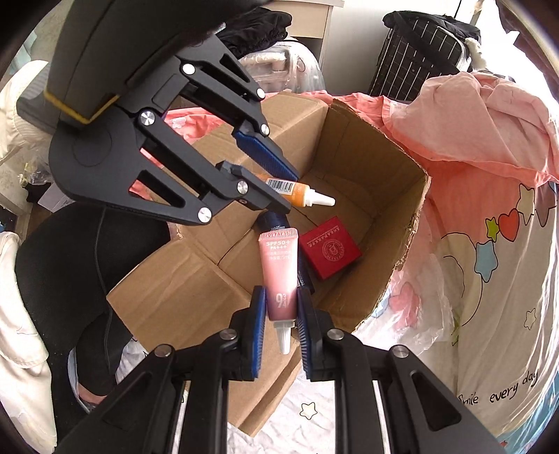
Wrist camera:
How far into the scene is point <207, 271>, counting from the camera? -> approximately 6.1 in
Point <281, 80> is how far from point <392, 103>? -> approximately 11.1 in
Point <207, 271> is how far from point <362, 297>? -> approximately 5.5 in
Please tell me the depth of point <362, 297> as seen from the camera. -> approximately 7.4 in
